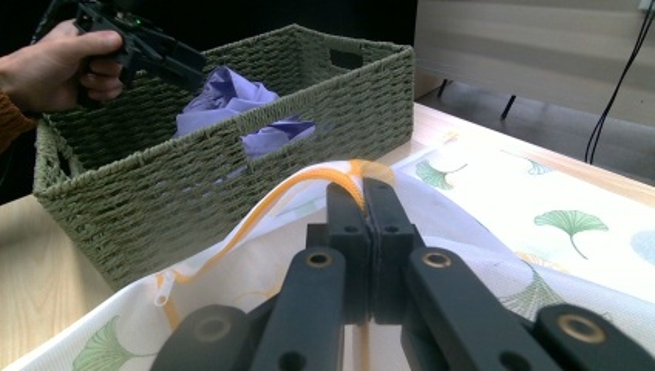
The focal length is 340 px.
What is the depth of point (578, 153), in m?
1.380
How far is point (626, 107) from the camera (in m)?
1.114
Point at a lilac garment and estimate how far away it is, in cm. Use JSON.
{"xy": [227, 84], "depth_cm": 44.0}
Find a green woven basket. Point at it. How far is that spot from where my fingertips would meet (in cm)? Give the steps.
Where the fingertips would meet: pixel (353, 204), depth ≈ 11.2 cm
Green woven basket: pixel (145, 198), depth ≈ 27.3 cm
Ahead = object depth - fingertip depth = 27.3 - 11.2 = 16.1 cm
Right of the fingertips ≈ -15.7 cm
Down from the fingertips ≈ 0.5 cm
Distance = √(ahead² + right² + down²) = √(16.1² + (-15.7)² + 0.5²) = 22.5 cm
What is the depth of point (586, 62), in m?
1.135
